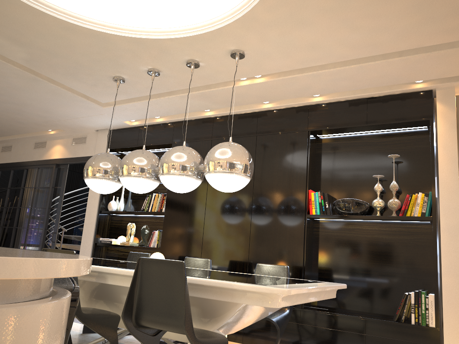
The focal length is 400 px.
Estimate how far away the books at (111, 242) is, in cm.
567.4
